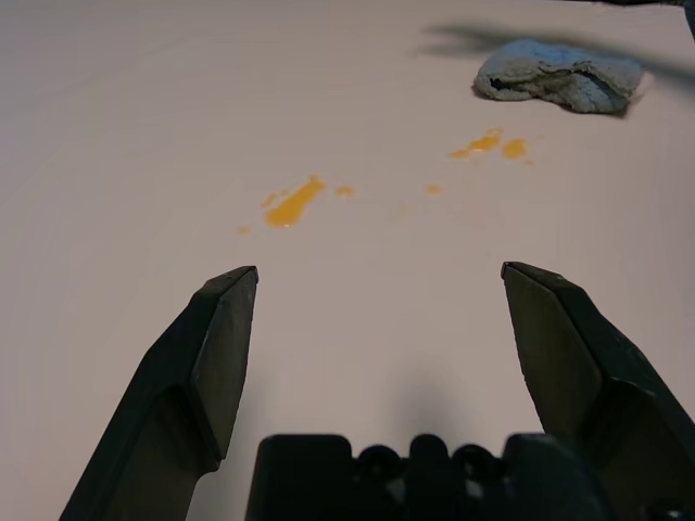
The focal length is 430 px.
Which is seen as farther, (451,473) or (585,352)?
(585,352)

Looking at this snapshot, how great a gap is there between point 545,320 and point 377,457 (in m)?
0.058

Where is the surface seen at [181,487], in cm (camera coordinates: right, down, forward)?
(-3.1, 4.2, 8.0)

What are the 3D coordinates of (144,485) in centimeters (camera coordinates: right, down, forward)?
(-3.2, 3.6, 6.8)

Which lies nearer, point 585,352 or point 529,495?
point 529,495

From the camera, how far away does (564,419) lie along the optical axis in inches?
3.49

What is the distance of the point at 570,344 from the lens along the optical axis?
3.45 inches

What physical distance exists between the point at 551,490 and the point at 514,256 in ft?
0.638

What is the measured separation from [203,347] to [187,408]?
1.2cm

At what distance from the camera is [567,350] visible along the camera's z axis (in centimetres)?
8.8

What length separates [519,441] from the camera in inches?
2.40

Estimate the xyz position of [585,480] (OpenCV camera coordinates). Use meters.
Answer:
(0.030, 0.028, 0.054)

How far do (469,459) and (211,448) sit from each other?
0.169 ft

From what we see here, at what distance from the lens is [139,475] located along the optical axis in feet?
0.219

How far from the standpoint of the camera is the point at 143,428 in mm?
69

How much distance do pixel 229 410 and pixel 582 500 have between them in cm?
6.9

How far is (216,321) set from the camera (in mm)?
93

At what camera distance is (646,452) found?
7.1cm

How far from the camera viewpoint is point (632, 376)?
7.5 centimetres
